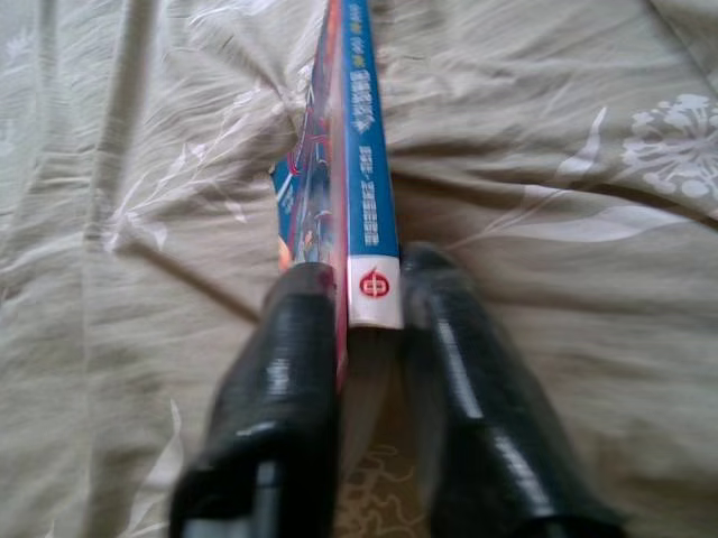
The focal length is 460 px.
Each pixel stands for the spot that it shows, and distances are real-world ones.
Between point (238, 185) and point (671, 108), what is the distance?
9.84 inches

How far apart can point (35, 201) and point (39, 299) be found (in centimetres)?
11.2

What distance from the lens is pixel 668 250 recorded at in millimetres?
191

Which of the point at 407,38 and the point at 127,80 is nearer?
the point at 407,38

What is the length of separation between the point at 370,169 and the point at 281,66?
271 millimetres

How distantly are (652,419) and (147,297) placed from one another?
28.3 centimetres

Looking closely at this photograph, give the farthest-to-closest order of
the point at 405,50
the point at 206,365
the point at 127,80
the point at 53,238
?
the point at 127,80 → the point at 53,238 → the point at 405,50 → the point at 206,365

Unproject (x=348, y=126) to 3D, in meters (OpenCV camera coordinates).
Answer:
(-0.002, -0.038, 0.121)

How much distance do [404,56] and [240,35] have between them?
16.5 cm

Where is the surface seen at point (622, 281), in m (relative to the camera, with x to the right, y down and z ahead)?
(0.117, 0.007, 0.194)

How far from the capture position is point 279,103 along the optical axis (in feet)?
1.052

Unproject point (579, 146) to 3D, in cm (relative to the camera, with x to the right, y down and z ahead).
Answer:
(11.3, -6.0, 22.4)

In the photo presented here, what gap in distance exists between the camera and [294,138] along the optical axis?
304mm

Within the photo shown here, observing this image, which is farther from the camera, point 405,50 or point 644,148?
point 405,50

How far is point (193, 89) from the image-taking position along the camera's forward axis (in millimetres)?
379

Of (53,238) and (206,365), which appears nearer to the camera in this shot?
(206,365)

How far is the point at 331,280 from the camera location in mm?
78

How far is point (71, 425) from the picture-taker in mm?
281

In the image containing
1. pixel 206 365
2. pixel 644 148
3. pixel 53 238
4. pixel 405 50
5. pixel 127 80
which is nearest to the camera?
pixel 644 148

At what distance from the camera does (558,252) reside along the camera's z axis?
210 mm

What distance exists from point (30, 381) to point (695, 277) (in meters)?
0.395

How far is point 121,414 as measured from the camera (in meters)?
0.266

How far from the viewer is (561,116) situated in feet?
0.772
